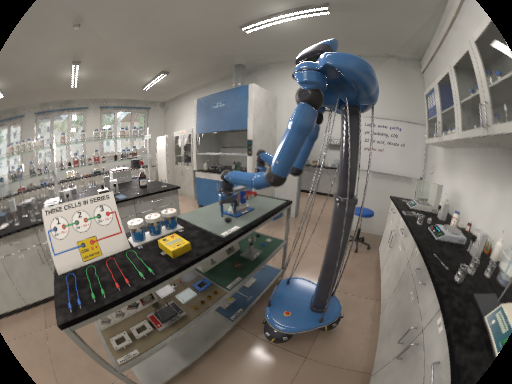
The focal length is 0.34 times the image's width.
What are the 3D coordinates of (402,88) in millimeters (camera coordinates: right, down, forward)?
(2343, -1655, 1764)

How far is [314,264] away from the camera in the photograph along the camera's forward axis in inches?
75.03

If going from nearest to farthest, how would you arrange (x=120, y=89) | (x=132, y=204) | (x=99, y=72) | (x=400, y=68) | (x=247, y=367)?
1. (x=247, y=367)
2. (x=132, y=204)
3. (x=400, y=68)
4. (x=99, y=72)
5. (x=120, y=89)

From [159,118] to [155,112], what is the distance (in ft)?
0.900

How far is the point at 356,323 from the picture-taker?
1008mm

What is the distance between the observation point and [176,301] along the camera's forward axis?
81.5 centimetres

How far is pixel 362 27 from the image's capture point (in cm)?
126.2

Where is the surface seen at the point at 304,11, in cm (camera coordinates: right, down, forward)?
(55.8, -207.7, 119.9)

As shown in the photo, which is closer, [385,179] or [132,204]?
[132,204]

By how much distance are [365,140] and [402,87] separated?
1197 millimetres

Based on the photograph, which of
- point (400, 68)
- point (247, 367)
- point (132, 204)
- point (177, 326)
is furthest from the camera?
point (400, 68)

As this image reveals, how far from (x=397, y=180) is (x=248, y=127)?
2.547m

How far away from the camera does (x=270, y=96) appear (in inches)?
111.32

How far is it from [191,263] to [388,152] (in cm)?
294.6

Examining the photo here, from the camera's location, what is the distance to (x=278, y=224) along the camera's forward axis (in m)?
3.049

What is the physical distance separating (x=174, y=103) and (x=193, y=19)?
3.996 m

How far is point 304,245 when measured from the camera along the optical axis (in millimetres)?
2347

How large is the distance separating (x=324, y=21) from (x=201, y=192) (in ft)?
12.166

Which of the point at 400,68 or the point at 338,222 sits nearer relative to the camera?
the point at 338,222

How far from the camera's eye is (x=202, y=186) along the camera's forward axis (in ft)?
11.515

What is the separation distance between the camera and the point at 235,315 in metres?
1.107

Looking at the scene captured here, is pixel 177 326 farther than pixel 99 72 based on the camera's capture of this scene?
No

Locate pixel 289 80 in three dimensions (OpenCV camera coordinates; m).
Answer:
(0.630, -2.098, 2.813)
